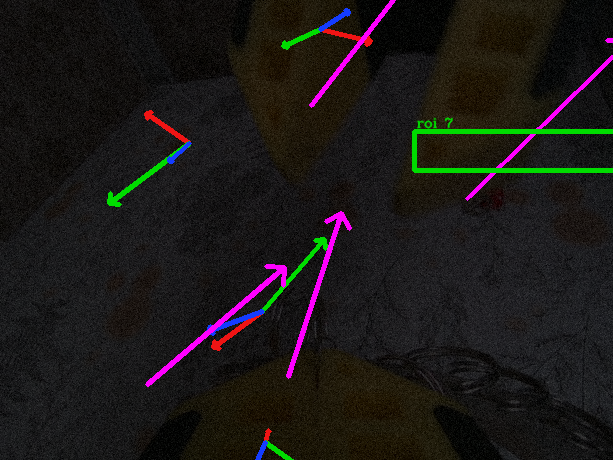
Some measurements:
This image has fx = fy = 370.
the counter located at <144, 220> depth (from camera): 447 mm.
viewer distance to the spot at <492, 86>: 79 mm.
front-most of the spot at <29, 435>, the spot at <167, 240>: The spot at <29, 435>.
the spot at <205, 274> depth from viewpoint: 363 mm.
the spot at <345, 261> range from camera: 333 mm.
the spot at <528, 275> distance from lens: 281 mm.
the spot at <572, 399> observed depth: 221 mm.
